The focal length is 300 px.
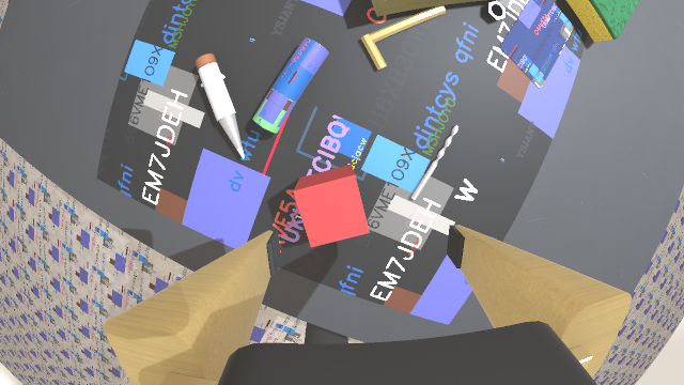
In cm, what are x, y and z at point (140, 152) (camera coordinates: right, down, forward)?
(-17.6, -3.5, 22.3)

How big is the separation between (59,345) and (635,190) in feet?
10.324

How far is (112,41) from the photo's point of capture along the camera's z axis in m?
0.196

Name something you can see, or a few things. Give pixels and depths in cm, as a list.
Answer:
- hex key (395, 29): 20.0 cm
- block (330, 205): 19.7 cm
- battery (290, 85): 19.6 cm
- nut (498, 9): 19.7 cm
- card (538, 39): 20.6 cm
- marker (219, 97): 20.1 cm

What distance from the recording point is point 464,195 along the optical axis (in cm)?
24.1

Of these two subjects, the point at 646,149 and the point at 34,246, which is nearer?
the point at 646,149

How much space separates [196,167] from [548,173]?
313mm

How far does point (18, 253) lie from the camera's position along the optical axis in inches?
48.91

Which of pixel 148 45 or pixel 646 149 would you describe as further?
pixel 646 149

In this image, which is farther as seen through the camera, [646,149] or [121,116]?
[646,149]

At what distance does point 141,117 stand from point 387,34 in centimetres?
21.2

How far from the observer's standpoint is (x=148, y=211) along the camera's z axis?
237 millimetres

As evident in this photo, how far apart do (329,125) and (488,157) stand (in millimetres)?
134

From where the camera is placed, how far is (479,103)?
22.2cm

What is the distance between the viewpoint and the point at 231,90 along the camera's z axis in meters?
0.214

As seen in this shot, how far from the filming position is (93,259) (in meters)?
1.251

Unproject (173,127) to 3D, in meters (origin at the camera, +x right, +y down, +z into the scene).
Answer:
(-0.138, -0.053, 0.220)

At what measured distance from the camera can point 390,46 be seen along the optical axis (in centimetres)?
21.0
